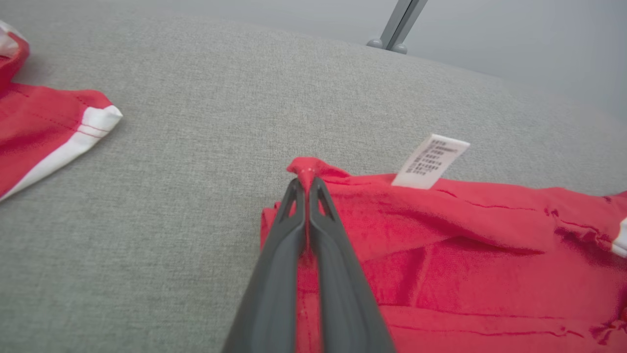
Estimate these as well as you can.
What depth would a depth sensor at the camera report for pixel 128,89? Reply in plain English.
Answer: Roughly 179 millimetres from the viewpoint.
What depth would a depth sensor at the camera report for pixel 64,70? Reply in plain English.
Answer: Roughly 179 millimetres from the viewpoint.
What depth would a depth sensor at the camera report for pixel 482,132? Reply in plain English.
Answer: Roughly 245 millimetres from the viewpoint.
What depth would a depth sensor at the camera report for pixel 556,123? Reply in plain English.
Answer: Roughly 305 millimetres from the viewpoint.
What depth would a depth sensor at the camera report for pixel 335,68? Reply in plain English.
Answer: Roughly 254 millimetres from the viewpoint.
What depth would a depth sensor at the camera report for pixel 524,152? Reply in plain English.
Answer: Roughly 244 millimetres from the viewpoint.
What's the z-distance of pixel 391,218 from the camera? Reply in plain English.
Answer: Approximately 145 millimetres.
